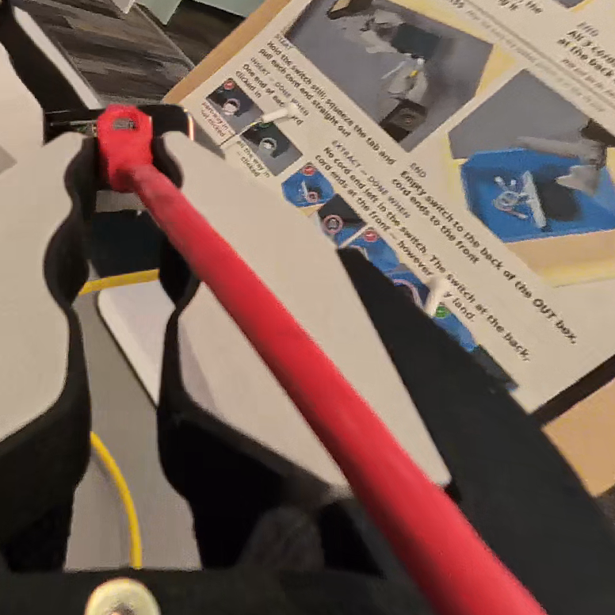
The spot at (177, 181) vs the spot at (294, 109), which is nearer the lens?
the spot at (177, 181)
Can you tell how far the spot at (42, 487) is from the camera (mm)?
72 millimetres
Which of these two is further from the camera: the spot at (462, 135), the spot at (294, 590)?
the spot at (462, 135)
What distance separates the spot at (258, 304) from the camera (mm)?
87 millimetres
What's the as-the-crow-flies distance from the spot at (258, 304) to the spot at (177, 181) (mm)?
34 millimetres
